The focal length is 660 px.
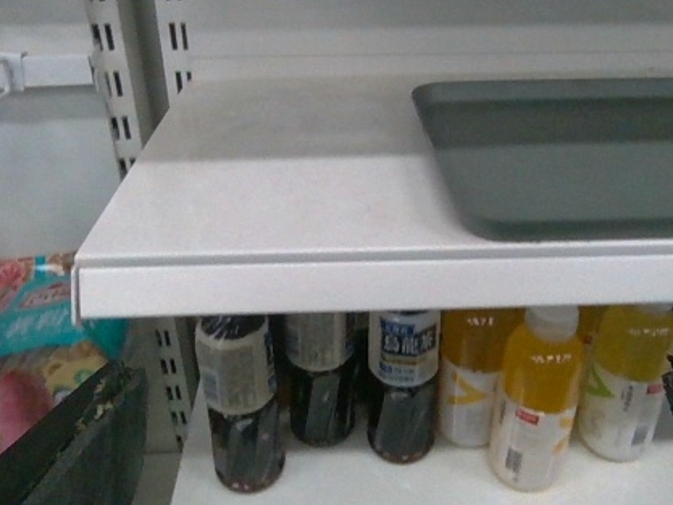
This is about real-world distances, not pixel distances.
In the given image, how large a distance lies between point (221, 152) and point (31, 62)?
0.889ft

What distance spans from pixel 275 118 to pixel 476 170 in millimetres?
204

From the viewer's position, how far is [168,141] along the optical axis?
53.7 cm

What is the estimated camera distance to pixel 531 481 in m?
0.57

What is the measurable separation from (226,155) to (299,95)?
0.15 m

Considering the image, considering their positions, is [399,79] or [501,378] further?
[399,79]

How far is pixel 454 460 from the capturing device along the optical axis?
0.62m

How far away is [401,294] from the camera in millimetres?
376

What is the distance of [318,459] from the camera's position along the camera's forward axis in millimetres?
622

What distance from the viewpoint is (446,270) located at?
1.224 feet

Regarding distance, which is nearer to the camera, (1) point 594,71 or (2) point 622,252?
(2) point 622,252

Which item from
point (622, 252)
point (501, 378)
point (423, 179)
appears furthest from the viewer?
point (501, 378)

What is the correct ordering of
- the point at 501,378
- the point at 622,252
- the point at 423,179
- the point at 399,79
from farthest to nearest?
the point at 399,79 > the point at 501,378 > the point at 423,179 > the point at 622,252

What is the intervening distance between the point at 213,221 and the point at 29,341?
1.026 ft

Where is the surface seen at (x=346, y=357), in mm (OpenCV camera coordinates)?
(8, 93, 586)

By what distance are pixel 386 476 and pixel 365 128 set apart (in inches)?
12.56

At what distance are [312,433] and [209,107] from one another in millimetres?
323

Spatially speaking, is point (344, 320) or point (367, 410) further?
point (367, 410)

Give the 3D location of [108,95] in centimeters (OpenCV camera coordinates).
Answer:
(-24.0, -16.6, 67.8)

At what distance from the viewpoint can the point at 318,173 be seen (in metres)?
0.47

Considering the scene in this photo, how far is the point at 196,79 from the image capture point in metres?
0.67

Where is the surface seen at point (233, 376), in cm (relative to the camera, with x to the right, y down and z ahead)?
(-8.2, 9.8, 51.9)

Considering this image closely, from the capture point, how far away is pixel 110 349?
0.63 metres
